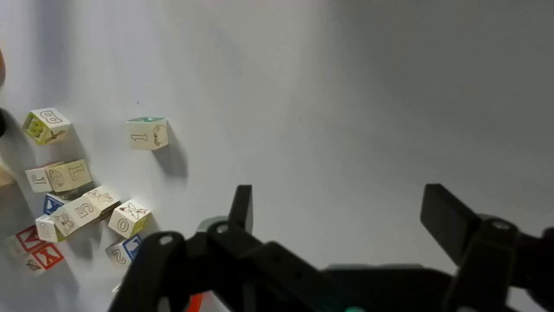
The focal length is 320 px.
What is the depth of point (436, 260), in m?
0.33
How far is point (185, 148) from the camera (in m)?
0.37
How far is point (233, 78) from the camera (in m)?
0.33
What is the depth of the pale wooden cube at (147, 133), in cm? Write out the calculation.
Actual size ≈ 3.5 cm
Edges: (146, 117), (148, 149)
Size in pixels = √((148 - 146)² + (149 - 117)²) = 32 px
Depth = focal length · actual size / size in pixels = 320 · 3.5 / 32 = 35.0 cm
